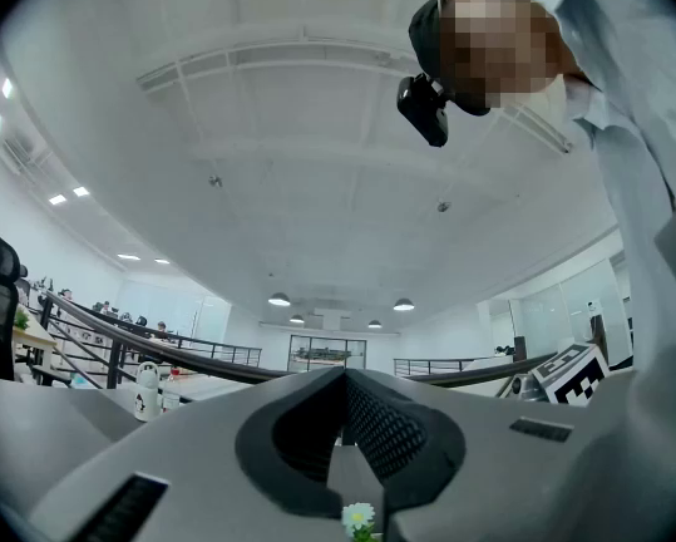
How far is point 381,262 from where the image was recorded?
490.0cm

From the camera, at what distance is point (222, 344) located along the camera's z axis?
450.3 centimetres

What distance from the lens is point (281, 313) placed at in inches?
273.73

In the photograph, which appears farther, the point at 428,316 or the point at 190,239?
the point at 428,316

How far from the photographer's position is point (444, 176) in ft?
8.181

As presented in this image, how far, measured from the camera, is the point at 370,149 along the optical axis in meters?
2.329

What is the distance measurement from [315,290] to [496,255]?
5.414 meters

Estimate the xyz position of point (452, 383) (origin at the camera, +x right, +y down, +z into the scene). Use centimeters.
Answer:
(57.0, 57.0, 78.0)

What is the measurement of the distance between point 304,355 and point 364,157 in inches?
257.48

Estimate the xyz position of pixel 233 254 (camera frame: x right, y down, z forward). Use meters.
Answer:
(-2.484, -0.406, 4.247)

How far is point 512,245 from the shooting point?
8.646ft

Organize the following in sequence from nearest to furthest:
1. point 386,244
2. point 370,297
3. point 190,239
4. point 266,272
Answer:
point 190,239
point 386,244
point 266,272
point 370,297

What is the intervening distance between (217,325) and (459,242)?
6.755 m

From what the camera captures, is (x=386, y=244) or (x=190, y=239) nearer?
(x=190, y=239)

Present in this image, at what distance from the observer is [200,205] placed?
2886mm

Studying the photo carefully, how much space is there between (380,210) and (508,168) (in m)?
2.248

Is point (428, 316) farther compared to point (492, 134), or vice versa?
point (428, 316)

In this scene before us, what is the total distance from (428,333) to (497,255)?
364.0 cm

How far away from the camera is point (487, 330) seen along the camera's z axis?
11.502ft

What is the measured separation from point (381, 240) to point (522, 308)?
169.04 inches

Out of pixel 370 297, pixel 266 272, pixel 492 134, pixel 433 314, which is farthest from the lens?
pixel 370 297

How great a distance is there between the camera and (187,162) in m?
2.326

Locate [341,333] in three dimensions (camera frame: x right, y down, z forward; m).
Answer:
(0.130, 2.354, 6.973)
